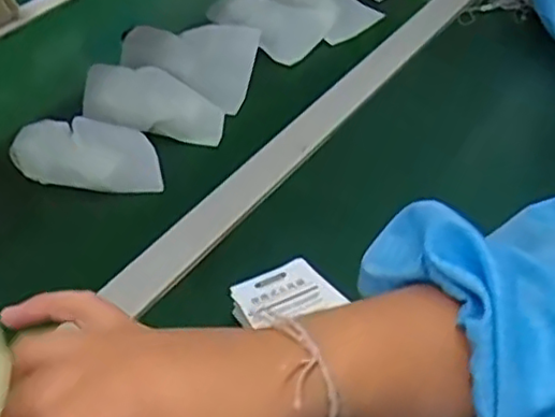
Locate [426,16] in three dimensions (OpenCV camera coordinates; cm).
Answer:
(21.3, -27.4, 98.6)

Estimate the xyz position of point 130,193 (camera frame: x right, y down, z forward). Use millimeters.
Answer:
(-127, -13, 594)

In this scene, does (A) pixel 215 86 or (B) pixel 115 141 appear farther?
(A) pixel 215 86

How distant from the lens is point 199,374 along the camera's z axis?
261 millimetres

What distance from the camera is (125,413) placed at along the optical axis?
0.805ft

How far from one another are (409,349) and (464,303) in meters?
0.031

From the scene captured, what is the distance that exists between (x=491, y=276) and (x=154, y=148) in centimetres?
39.4

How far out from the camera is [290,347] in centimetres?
27.9

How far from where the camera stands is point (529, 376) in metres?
0.283

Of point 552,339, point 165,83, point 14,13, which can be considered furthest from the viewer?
point 14,13

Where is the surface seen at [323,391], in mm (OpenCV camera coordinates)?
(18, 73, 275)

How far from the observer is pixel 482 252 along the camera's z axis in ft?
0.961

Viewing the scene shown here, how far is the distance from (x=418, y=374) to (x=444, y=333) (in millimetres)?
24

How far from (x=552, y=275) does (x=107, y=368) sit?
0.200 m

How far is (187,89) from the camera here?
670 mm

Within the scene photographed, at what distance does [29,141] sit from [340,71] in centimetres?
34.7

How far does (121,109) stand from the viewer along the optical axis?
65.1 cm

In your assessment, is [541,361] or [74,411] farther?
[541,361]

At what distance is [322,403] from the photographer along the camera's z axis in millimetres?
274

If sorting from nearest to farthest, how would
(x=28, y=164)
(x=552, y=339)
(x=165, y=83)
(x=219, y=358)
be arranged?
(x=219, y=358) → (x=552, y=339) → (x=28, y=164) → (x=165, y=83)

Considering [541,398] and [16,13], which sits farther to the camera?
[16,13]

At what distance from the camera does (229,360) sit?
0.270 metres

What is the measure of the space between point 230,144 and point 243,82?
7.5cm
